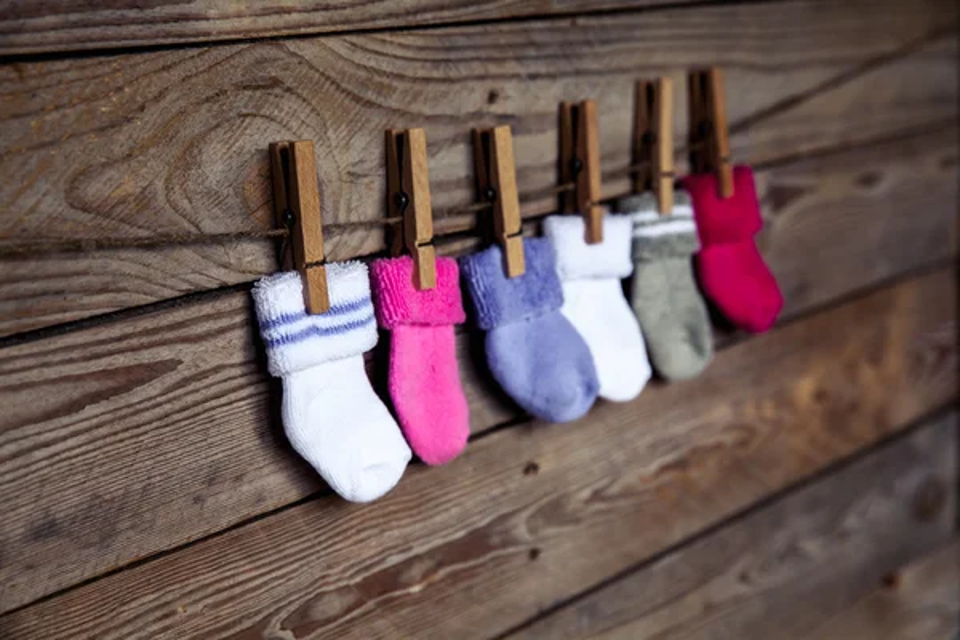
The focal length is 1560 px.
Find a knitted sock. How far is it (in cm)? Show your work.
Pixel: (330, 381)
Edges: (295, 272), (368, 500)
Apparent size = √((368 - 295)² + (500 - 272)²) = 239 px
Actual size ≈ 10.5 cm
Depth = focal length × actual size / apparent size = 1560 × 10.5 / 239 = 68.5 cm
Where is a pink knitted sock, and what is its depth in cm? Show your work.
Pixel: (424, 356)
Edges: (407, 256), (440, 463)
Apparent size = √((440 - 407)² + (463 - 256)²) = 210 px
Actual size ≈ 9.6 cm
Depth = focal length × actual size / apparent size = 1560 × 9.6 / 210 = 71.3 cm
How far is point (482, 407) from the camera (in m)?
0.781
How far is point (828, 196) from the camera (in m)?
0.931
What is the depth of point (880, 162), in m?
0.963
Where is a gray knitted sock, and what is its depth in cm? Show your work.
Pixel: (668, 287)
Edges: (652, 194), (684, 378)
Apparent size = √((684 - 652)² + (378 - 194)²) = 187 px
Actual size ≈ 9.6 cm
Depth = focal length × actual size / apparent size = 1560 × 9.6 / 187 = 80.1 cm
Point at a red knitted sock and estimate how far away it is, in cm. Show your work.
Pixel: (733, 252)
Edges: (711, 173), (754, 332)
Apparent size = √((754 - 711)² + (332 - 173)²) = 165 px
Actual size ≈ 8.7 cm
Depth = focal length × actual size / apparent size = 1560 × 8.7 / 165 = 82.3 cm
